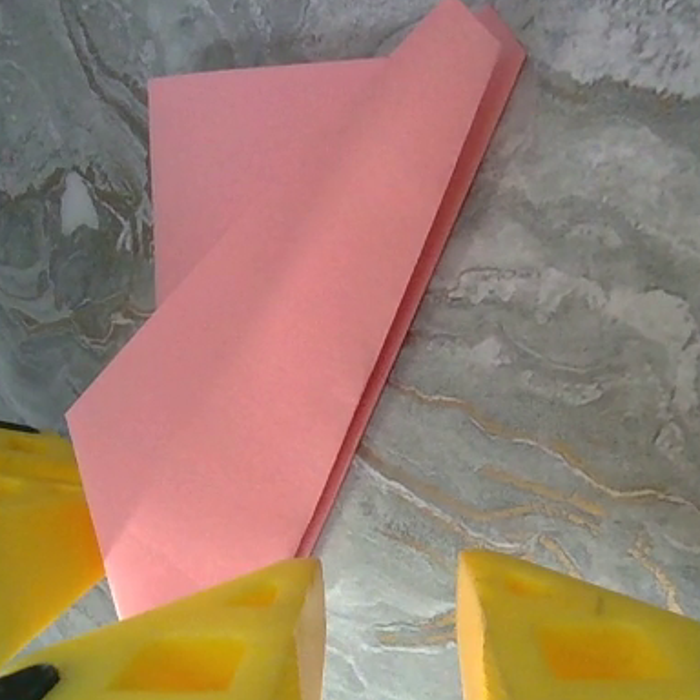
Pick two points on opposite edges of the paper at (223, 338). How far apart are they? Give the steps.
Real size ≈ 12.4 cm
Endpoints: (114, 594), (342, 63)
Apparent size = √((342 - 114)² + (594 - 63)²) = 578 px
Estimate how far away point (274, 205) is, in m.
0.140
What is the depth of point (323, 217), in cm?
13.2
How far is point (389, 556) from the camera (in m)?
0.137
